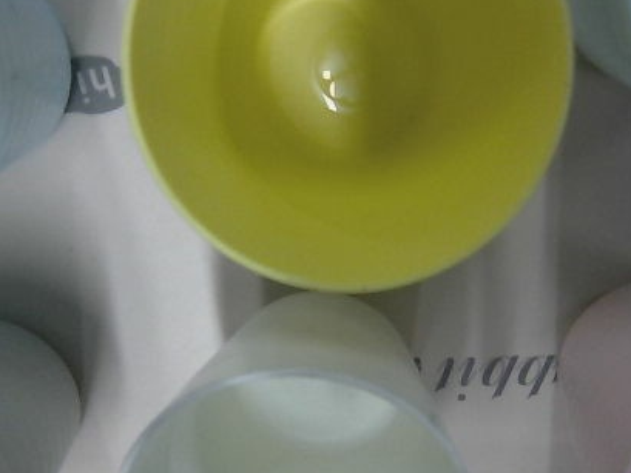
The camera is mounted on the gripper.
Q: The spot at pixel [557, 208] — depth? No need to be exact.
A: 8 inches from the camera.
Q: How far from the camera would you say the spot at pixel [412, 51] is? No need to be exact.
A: The spot at pixel [412, 51] sits about 8 inches away.
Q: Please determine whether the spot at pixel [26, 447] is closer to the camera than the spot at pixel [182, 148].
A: no
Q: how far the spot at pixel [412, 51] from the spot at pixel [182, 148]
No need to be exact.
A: Approximately 3 inches.
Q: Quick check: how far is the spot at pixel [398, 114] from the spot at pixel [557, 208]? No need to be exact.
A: Best guess: 2 inches.
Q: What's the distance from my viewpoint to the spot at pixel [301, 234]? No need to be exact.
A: Maybe 6 inches.
